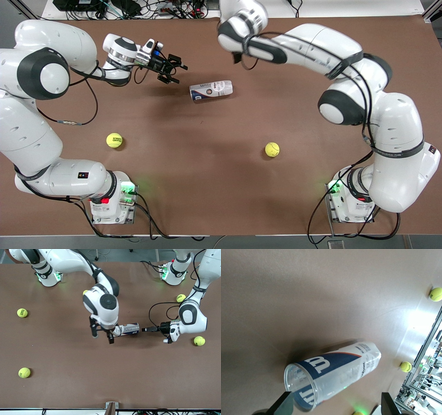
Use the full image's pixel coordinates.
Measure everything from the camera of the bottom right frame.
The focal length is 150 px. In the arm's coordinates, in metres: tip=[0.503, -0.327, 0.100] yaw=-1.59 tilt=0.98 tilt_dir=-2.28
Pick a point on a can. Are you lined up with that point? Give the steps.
Can: pixel (338, 372)
Where the gripper would land if it went straight down: (283, 357)
Offset right in the picture ≈ 0.049 m
Offset up in the picture ≈ -0.030 m
Picture right, in the arm's axes = (cos(yaw), sin(yaw)) = (cos(-1.59), sin(-1.59)) = (-0.019, -1.000)
Picture up, in the arm's axes = (-sin(yaw), cos(yaw)) = (1.000, -0.019)
Move = offset right * picture right + offset up * picture up = 0.049 * (-0.019, -1.000) + (-0.030) * (1.000, -0.019) = (-0.031, -0.048) m
Target = tip + move = (0.503, -0.327) + (-0.031, -0.048) = (0.472, -0.375) m
Distance to move = sqrt((-0.031)^2 + (-0.048)^2) = 0.057 m
Lined up (within 0.02 m)? 0.057 >= 0.02, so no
